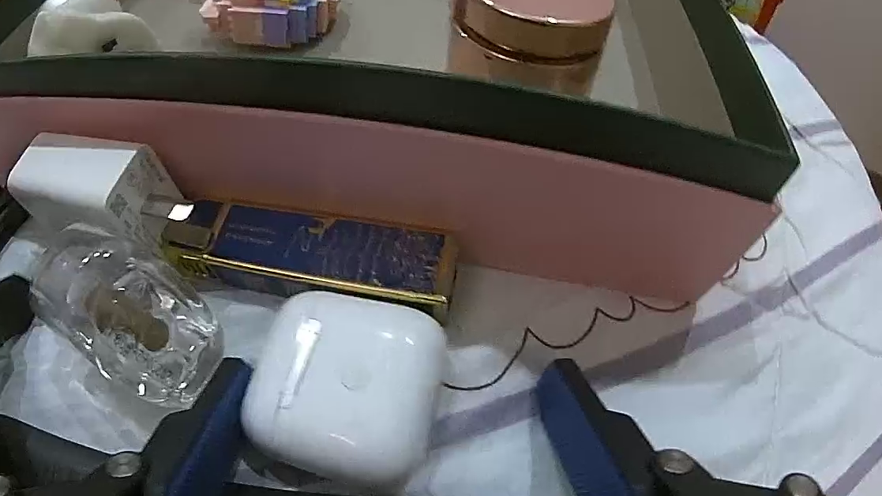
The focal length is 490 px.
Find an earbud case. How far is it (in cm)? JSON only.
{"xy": [346, 389], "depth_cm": 9.6}
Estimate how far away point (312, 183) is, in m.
0.117
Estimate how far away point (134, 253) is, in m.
0.100
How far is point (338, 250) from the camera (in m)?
0.121
